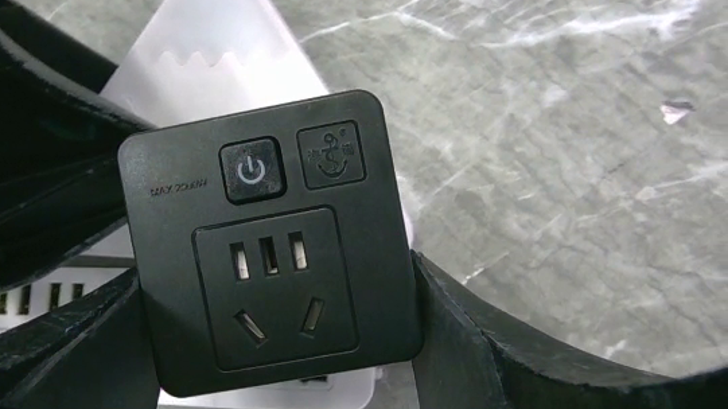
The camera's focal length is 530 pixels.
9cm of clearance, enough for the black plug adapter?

yes

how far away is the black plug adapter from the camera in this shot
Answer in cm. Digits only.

11.4

